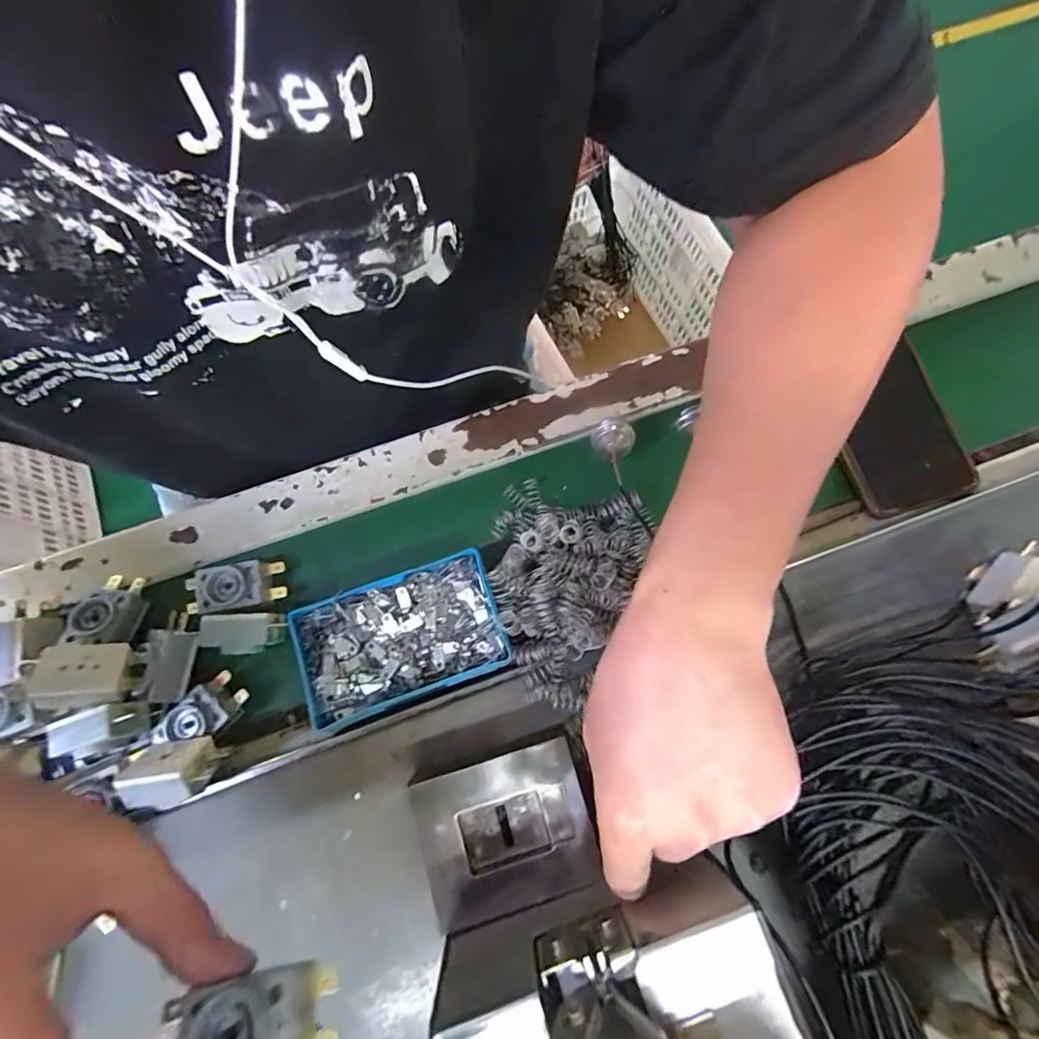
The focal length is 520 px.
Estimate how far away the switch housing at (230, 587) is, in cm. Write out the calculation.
Endpoints: (185, 588), (285, 571)
Physical size: about 6.1 cm
Size in pixels = sqrt((285 - 185)^2 + (588 - 571)^2) = 101 px
Depth = focal length * physical size / size in pixels = 520 * 6.1 / 101 = 31.4 cm
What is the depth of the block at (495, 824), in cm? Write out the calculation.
Endpoints: (423, 861), (589, 816)
Physical size: about 8.4 cm
Size in pixels = sqrt((589 - 423)^2 + (861 - 816)^2) = 172 px
Depth = focal length * physical size / size in pixels = 520 * 8.4 / 172 = 25.4 cm
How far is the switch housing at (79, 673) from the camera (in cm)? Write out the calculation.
Endpoints: (25, 680), (129, 679)
Physical size: about 5.5 cm
Size in pixels = sqrt((129 - 25)^2 + (680 - 679)^2) = 104 px
Depth = focal length * physical size / size in pixels = 520 * 5.5 / 104 = 27.5 cm
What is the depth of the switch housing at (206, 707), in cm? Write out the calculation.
Endpoints: (151, 741), (231, 681)
Physical size: about 5.7 cm
Size in pixels = sqrt((231 - 151)^2 + (741 - 681)^2) = 100 px
Depth = focal length * physical size / size in pixels = 520 * 5.7 / 100 = 29.6 cm
